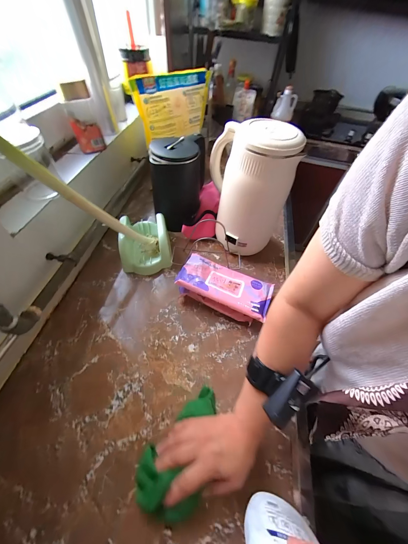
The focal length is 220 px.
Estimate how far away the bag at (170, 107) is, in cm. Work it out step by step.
Endpoints: (128, 82), (209, 82)
Real size ≈ 24.6 cm
Size in the image = 209 - 128 = 81 px
Depth = focal length · real size / size in the image = 220 · 24.6 / 81 = 66.8 cm
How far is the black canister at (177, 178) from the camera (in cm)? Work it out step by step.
Endpoints: (172, 136), (180, 232)
Real size ≈ 27.7 cm
Size in the image = √((180 - 172)² + (232 - 136)²) = 96 px
Depth = focal length · real size / size in the image = 220 · 27.7 / 96 = 63.5 cm
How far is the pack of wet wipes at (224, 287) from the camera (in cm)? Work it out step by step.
Endpoints: (179, 271), (268, 307)
Real size ≈ 22.6 cm
Size in the image = √((268 - 179)² + (307 - 271)²) = 96 px
Depth = focal length · real size / size in the image = 220 · 22.6 / 96 = 51.8 cm
